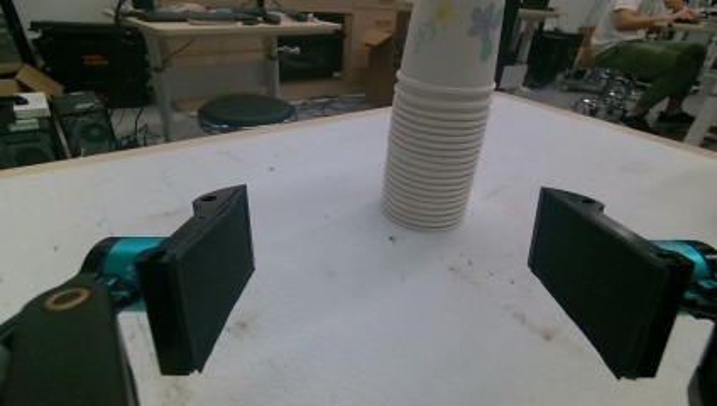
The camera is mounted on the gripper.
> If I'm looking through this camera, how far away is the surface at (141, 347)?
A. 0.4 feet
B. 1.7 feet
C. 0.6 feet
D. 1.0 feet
C. 0.6 feet
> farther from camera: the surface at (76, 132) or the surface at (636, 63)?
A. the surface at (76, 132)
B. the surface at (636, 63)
B. the surface at (636, 63)
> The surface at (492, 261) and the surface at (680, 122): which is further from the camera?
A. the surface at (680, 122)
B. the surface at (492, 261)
A. the surface at (680, 122)
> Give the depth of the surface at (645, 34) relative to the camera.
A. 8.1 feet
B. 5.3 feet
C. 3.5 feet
A. 8.1 feet
